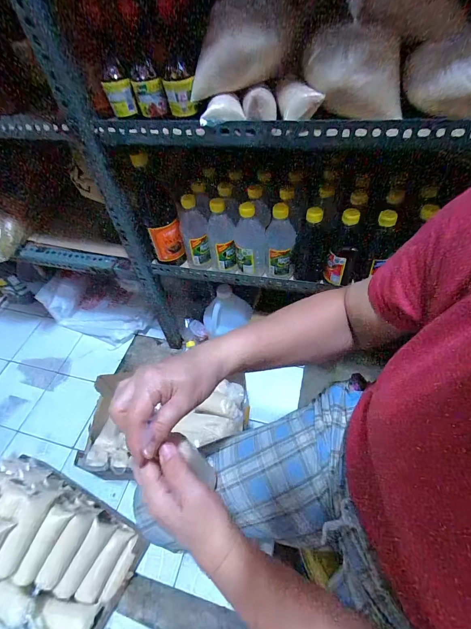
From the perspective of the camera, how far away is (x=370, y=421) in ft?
1.121

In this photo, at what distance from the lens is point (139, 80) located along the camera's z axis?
44.3 centimetres

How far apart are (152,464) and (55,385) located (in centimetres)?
88.1

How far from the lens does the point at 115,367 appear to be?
3.439 ft

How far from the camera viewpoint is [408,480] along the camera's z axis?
1.002ft

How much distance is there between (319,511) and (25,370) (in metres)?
1.039

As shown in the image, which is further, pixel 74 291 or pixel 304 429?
pixel 74 291

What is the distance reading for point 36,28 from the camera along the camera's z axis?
40.6cm

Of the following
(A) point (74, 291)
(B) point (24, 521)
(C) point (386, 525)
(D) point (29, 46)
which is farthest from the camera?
(A) point (74, 291)

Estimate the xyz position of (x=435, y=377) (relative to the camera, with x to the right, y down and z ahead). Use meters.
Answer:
(0.201, 0.063, 0.313)

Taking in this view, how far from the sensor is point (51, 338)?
1113mm

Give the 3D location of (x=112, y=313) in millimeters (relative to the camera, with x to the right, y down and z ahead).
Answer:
(-431, -4, 1096)

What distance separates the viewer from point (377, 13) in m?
0.345

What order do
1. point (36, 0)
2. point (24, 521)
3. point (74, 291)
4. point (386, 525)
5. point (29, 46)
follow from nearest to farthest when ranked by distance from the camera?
1. point (386, 525)
2. point (36, 0)
3. point (29, 46)
4. point (24, 521)
5. point (74, 291)

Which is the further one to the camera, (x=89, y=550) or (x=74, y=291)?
(x=74, y=291)

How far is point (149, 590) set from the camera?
27.07 inches

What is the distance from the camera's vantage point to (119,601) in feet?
2.181

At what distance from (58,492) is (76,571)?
0.153 m

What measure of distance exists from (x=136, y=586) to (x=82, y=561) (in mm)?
143

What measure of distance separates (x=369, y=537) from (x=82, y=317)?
106.4 cm

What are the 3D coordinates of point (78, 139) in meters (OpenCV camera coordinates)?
(-0.264, -0.295, 0.527)

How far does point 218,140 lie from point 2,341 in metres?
1.112

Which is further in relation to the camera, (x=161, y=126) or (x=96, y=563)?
(x=96, y=563)
